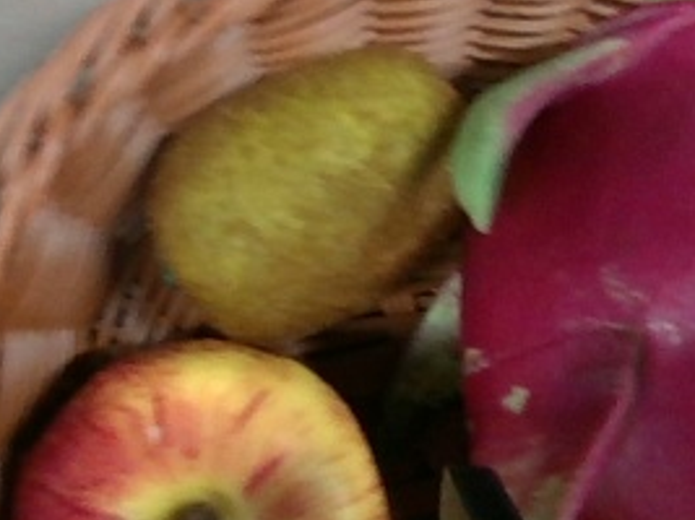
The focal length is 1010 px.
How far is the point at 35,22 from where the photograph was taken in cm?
23.1

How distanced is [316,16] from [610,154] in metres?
0.062

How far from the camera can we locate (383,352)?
0.245 meters

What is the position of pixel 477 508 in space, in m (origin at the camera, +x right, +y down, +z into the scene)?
(0.017, 0.033, 0.144)

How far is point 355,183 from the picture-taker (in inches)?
7.33

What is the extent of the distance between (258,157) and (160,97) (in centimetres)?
2.3

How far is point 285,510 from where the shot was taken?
179 millimetres

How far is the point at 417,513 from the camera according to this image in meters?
0.247

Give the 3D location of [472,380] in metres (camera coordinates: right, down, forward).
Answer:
(0.022, 0.021, 0.189)

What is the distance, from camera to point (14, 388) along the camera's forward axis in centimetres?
19.2

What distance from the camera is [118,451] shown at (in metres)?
0.177

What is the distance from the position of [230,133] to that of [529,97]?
0.054 m

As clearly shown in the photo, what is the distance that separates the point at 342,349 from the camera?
0.793 ft

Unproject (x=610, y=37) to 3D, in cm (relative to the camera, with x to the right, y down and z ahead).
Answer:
(4.7, -4.1, 18.8)

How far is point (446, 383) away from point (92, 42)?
0.113m

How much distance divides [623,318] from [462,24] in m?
0.080

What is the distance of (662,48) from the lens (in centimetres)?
18.2

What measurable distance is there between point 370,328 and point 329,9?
3.21 inches
